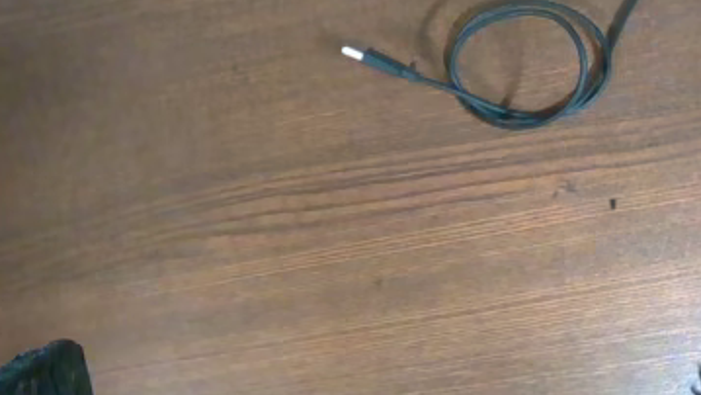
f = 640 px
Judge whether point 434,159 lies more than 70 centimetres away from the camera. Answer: nope
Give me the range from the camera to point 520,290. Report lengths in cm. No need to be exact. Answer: approx. 39 centimetres
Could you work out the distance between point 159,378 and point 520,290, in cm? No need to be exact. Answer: approx. 23 centimetres
